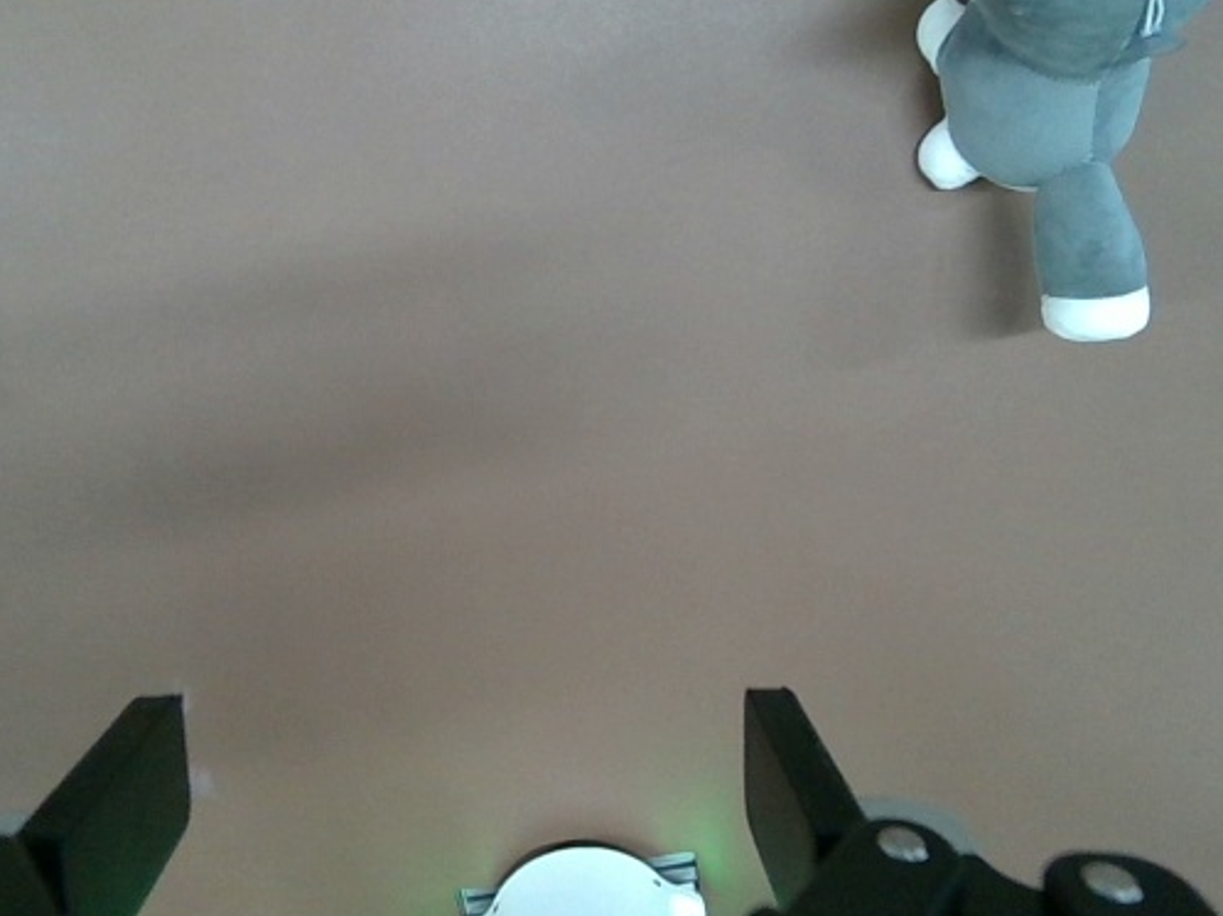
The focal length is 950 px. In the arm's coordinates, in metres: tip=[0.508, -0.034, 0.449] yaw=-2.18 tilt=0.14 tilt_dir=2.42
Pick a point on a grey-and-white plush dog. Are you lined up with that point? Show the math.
Grey-and-white plush dog: at (1076, 40)
Spot straight below the gripper: (515, 273)
Gap right in the image ≈ 0.268 m
Gap up in the image ≈ 0.130 m
Image right, in the arm's axes = (cos(yaw), sin(yaw)) = (cos(-2.18), sin(-2.18)) = (-0.572, -0.820)
Image up, in the arm's axes = (-sin(yaw), cos(yaw)) = (0.820, -0.572)
Move = gap right * image right + gap up * image up = 0.268 * (-0.572, -0.820) + 0.130 * (0.820, -0.572) = (-0.047, -0.294) m
Goal = tip + move = (0.508, -0.034) + (-0.047, -0.294) = (0.461, -0.328) m
Distance to move = sqrt((-0.047)^2 + (-0.294)^2) = 0.298 m
Lined up (within 0.02 m)? 0.298 >= 0.02, so no
